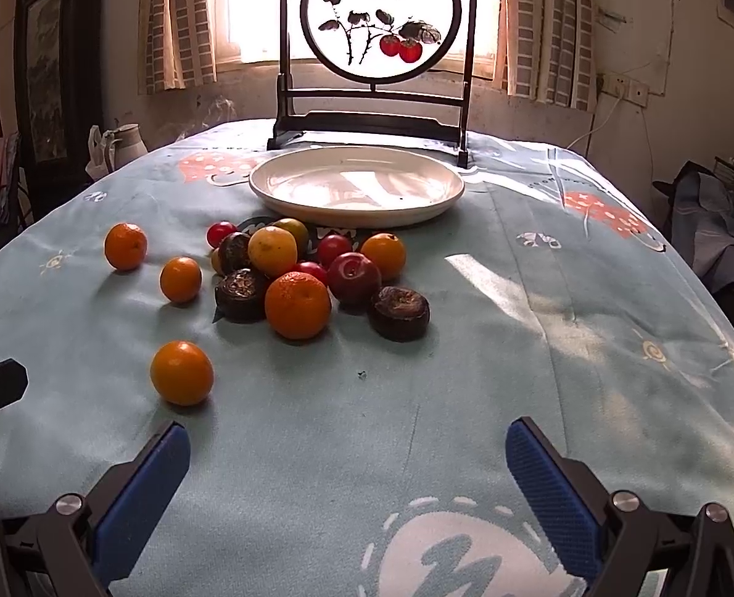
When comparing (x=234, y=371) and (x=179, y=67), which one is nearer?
(x=234, y=371)

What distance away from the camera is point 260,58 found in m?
1.128

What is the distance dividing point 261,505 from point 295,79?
1.361m

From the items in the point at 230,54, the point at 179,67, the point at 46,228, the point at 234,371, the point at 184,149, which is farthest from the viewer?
the point at 230,54

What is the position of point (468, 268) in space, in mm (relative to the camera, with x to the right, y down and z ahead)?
(88, -26, 323)

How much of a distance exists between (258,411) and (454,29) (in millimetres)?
633

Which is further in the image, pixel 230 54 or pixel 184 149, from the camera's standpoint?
pixel 230 54

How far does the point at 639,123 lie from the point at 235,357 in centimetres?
146.7

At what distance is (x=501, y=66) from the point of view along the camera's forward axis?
95.9cm

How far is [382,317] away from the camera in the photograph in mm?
249

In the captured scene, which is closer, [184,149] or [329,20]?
[329,20]

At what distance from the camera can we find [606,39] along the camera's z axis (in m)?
0.866

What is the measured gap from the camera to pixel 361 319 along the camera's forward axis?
0.270 metres

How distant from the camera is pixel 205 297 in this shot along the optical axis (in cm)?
28.4

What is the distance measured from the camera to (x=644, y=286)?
313mm

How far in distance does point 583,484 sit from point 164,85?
4.665 feet

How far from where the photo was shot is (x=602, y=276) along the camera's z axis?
318mm

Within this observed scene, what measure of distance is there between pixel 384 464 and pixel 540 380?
4.41 inches

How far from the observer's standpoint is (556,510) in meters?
0.075

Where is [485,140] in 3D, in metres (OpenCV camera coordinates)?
(0.261, -0.346, 0.754)

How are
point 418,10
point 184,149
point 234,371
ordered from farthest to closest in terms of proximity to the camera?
point 184,149
point 418,10
point 234,371

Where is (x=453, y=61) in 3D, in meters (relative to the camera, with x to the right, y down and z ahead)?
(0.292, -0.786, 1.061)

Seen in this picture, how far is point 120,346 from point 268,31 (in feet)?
4.304
